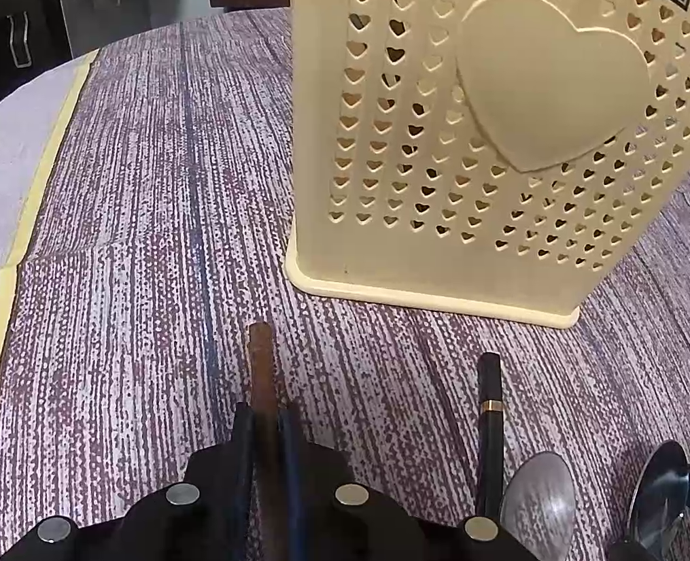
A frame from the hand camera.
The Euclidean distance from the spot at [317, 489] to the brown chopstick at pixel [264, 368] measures 5 centimetres.
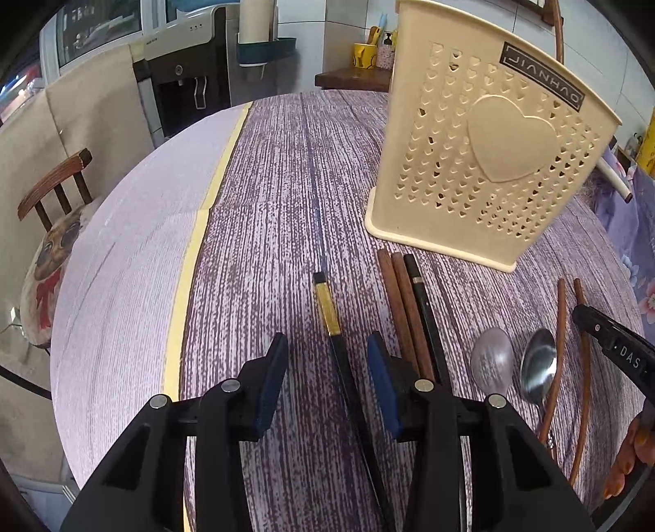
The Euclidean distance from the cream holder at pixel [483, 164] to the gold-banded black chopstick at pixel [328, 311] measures 12 centimetres.
